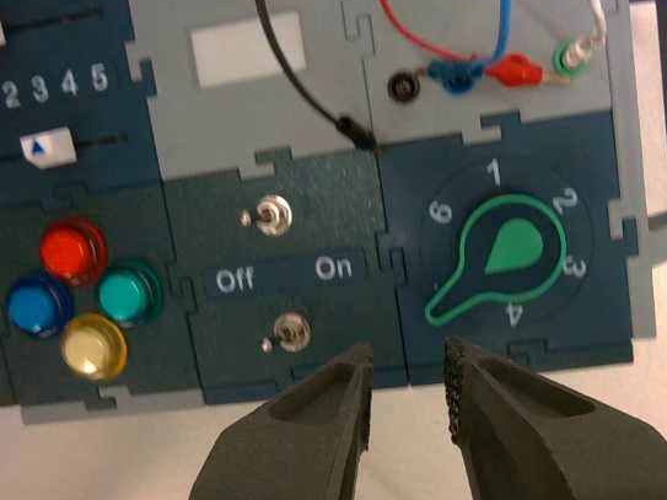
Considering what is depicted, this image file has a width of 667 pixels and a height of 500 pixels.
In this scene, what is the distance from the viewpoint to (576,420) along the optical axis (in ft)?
0.268

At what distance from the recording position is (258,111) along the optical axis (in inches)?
9.33

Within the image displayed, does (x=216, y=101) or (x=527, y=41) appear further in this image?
(x=216, y=101)

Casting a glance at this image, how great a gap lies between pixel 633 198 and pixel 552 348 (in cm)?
7.3

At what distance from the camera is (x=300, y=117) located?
0.765 feet

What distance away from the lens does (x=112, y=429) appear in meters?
0.371

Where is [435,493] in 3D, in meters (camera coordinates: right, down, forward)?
(0.067, 0.159, 0.331)

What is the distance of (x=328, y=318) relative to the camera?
0.241m

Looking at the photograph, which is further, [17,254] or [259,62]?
[17,254]

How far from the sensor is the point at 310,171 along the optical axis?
0.771ft

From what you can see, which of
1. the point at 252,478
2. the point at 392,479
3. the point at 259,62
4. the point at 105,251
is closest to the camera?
the point at 252,478

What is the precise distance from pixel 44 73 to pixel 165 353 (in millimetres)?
141

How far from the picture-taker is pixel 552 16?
0.682ft

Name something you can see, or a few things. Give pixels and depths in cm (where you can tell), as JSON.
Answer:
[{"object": "red wire", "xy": [403, 31]}, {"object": "white wire", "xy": [596, 9]}, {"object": "black wire", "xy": [304, 92]}, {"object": "green knob", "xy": [507, 253], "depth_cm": 20.2}, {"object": "blue wire", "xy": [507, 15]}]

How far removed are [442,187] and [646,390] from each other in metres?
0.196

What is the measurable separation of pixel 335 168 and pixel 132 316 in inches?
4.63

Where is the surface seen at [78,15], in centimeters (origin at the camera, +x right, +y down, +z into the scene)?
(-11.4, -10.6, 24.8)

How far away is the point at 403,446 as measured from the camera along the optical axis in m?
0.332
